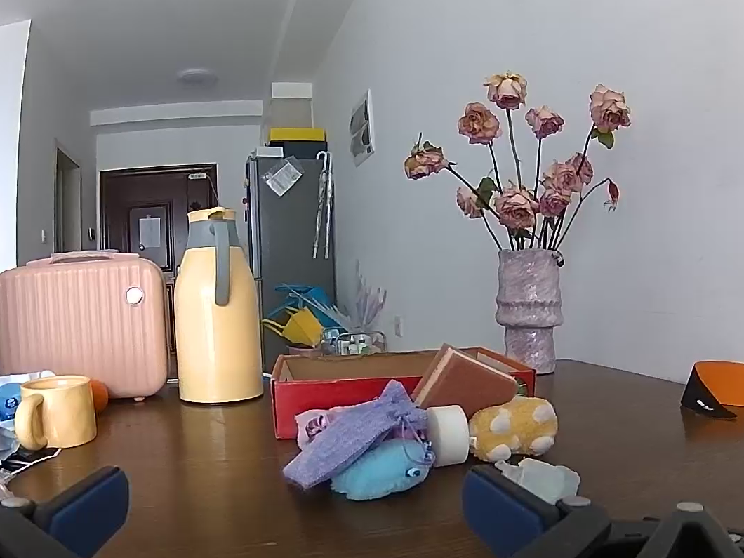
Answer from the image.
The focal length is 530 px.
From the camera's angle, does the purple knit pouch head right if it's pushed away from the yellow jug?
=> yes
In a frame centered on the brown sponge block seen at column 469, row 384 with image x pointing right, is the x coordinate of the yellow jug positive or negative?
=> negative
To make the yellow mug bump the brown sponge block seen at column 469, row 384 by a sideways shove, should the shove go rightward or leftward, as the camera sees it?
=> rightward
With x growing to the right, is centre_x minus the yellow mug's x greater than zero?
=> yes
